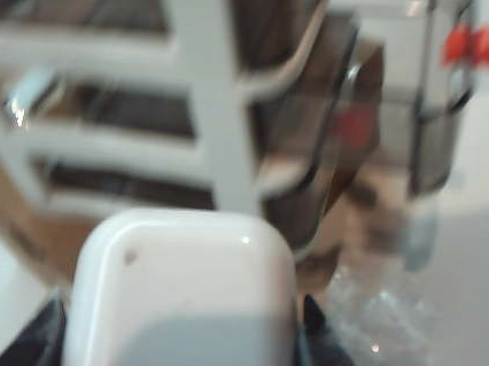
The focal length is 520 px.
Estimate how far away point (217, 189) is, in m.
0.223
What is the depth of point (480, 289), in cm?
31.2
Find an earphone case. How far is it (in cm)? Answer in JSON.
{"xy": [181, 303], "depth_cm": 8.8}
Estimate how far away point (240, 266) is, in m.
0.092
